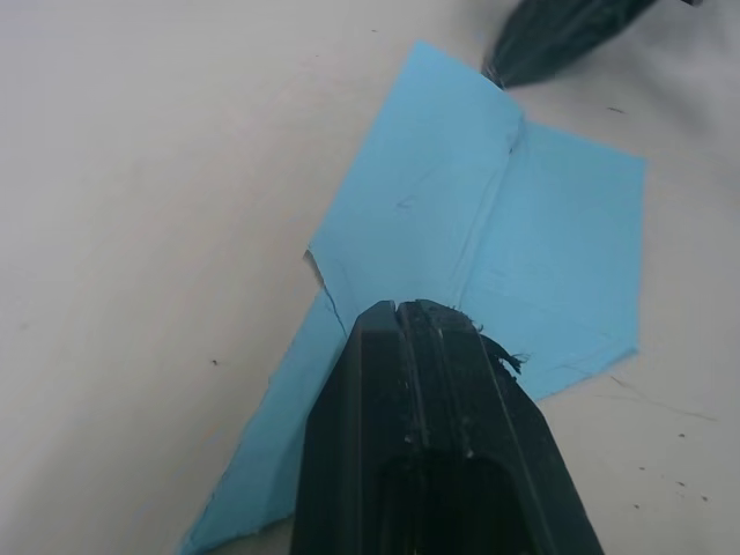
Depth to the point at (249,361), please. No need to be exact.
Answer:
94 millimeters
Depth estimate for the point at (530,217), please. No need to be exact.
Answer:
117 millimeters
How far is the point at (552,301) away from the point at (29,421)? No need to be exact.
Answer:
113 millimeters
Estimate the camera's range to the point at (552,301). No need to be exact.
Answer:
106 millimeters
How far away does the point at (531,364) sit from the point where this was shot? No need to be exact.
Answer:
98 millimeters
